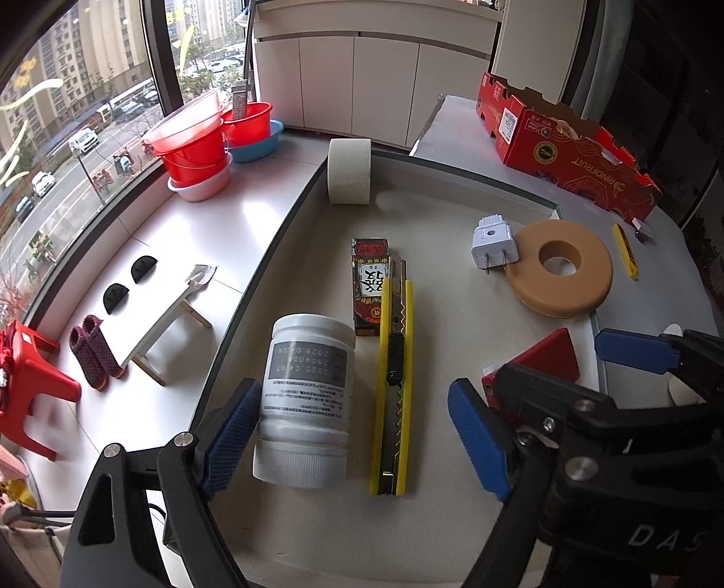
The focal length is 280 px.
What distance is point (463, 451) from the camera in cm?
12.2

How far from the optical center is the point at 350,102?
104.9cm

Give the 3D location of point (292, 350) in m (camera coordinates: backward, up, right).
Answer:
(-0.104, -0.016, -0.024)

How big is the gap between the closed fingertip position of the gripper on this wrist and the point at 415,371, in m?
0.03

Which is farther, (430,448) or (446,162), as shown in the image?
(446,162)

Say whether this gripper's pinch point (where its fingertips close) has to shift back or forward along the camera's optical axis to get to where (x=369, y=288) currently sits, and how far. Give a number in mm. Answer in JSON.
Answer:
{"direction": "forward", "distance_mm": 24}

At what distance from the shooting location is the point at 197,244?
90.5 centimetres

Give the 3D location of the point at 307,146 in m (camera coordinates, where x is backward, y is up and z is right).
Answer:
(-1.259, 0.848, -0.252)

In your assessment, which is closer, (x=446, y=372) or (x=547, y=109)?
(x=446, y=372)

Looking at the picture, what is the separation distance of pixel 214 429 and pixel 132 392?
85.8 cm

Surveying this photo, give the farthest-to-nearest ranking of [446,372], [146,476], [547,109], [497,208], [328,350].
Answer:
1. [547,109]
2. [497,208]
3. [446,372]
4. [328,350]
5. [146,476]

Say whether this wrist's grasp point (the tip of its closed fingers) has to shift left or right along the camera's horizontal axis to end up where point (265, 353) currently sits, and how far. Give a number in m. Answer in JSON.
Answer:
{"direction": "left", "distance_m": 0.049}

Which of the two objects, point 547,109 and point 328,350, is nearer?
point 328,350

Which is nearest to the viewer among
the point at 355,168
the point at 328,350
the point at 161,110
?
the point at 328,350

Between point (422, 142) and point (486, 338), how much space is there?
0.844ft

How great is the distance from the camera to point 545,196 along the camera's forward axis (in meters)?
0.26

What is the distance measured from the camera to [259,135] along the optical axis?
1.10m

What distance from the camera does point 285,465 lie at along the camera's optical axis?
0.09 m

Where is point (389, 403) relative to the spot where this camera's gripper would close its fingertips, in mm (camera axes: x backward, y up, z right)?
(5, -10, 17)

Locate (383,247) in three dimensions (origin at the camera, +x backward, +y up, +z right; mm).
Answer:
(-171, 38, 17)

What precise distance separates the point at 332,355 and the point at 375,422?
4.2 cm

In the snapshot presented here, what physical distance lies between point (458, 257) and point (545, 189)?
215 millimetres

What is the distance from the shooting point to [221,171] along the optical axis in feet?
3.27

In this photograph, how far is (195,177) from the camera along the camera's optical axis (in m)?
0.93

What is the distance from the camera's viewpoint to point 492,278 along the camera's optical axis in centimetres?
17.7

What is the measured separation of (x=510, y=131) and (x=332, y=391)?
0.35m

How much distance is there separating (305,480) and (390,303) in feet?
0.31
